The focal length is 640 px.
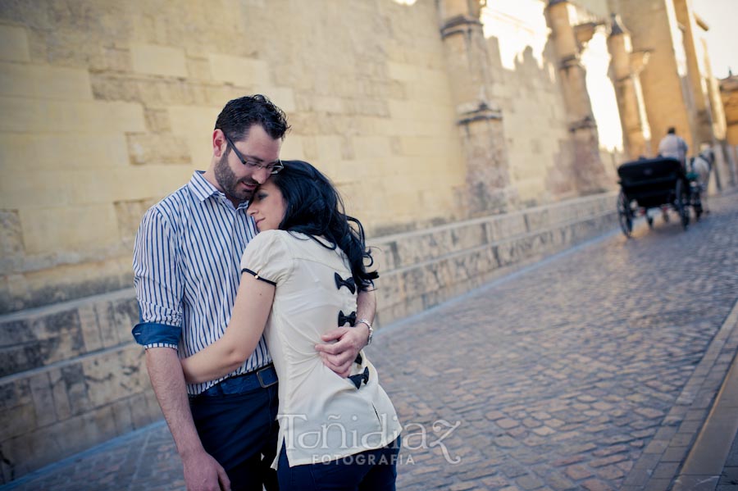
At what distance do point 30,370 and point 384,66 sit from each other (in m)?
7.00

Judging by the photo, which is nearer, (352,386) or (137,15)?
(352,386)

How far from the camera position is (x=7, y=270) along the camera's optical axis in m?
4.89

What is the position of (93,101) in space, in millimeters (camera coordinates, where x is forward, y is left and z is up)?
(5609, 2425, 1269)

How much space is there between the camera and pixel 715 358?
4.36m

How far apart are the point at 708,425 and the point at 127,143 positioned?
200 inches

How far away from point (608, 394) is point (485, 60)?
27.8 feet

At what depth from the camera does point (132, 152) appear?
5.90 m

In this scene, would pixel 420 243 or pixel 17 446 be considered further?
pixel 420 243

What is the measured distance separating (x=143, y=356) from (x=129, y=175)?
1823 mm

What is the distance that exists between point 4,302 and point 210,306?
3.76 metres

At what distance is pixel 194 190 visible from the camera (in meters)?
1.93

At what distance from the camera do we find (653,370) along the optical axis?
173 inches

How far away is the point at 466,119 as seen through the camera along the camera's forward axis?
11.2 meters

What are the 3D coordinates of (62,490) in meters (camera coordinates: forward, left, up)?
(3.71, 1.78, -1.42)

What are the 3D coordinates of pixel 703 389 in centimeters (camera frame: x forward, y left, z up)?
(382, -200, -86)

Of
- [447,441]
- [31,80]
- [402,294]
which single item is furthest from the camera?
[402,294]

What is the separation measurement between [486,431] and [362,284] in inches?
86.0

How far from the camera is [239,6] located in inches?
289

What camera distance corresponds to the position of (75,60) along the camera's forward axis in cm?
552

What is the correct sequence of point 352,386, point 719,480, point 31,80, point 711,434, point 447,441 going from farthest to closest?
point 31,80 > point 447,441 > point 711,434 > point 719,480 > point 352,386

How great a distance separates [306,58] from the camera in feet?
27.1

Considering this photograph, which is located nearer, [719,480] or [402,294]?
[719,480]
